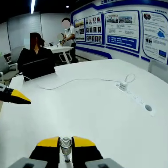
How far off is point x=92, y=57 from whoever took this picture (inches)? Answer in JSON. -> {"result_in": 141.9}
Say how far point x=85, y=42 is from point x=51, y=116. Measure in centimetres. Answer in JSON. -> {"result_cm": 388.5}
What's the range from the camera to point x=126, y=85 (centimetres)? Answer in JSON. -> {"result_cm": 43.2}
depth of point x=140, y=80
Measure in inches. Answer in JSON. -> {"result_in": 22.9}
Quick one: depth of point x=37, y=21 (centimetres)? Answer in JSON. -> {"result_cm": 327.8}
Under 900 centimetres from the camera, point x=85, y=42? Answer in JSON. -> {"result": true}
